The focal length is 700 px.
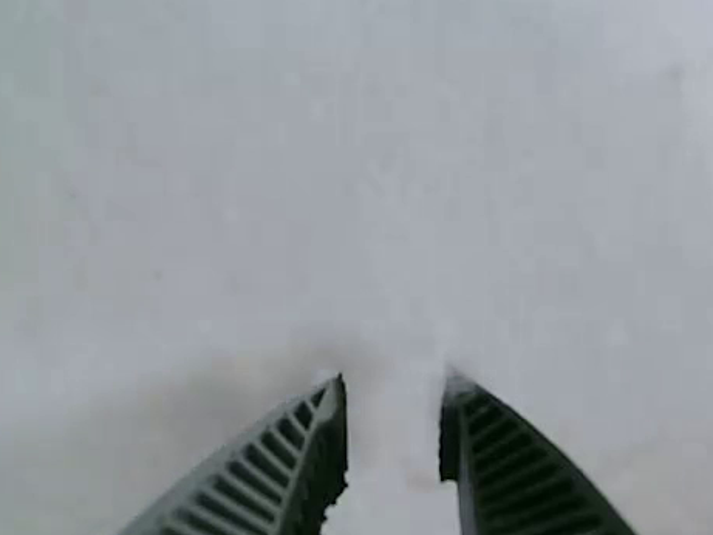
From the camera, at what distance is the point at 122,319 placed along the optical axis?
14.5 centimetres

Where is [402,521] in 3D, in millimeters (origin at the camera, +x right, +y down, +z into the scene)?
(10, 54, 150)

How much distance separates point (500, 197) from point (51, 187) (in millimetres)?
89

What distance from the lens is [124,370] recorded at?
146 millimetres

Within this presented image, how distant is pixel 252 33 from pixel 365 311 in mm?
59

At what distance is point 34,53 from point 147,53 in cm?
2.2

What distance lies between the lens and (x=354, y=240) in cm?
14.2

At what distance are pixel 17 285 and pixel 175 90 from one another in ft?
0.17

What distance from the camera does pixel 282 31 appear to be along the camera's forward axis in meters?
0.14

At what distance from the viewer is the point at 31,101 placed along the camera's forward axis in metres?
0.14

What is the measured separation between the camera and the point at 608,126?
0.14 m

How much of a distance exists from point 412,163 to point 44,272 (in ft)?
0.25

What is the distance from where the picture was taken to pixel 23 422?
147 mm

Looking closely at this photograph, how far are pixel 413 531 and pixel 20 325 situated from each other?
9.2cm

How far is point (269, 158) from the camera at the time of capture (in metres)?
0.14

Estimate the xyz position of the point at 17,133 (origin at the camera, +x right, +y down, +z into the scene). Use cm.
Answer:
(-6.7, -2.6, 14.0)

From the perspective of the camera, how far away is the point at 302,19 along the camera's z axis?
0.14 meters

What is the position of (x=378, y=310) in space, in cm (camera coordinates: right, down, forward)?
(0.4, 0.9, 14.3)
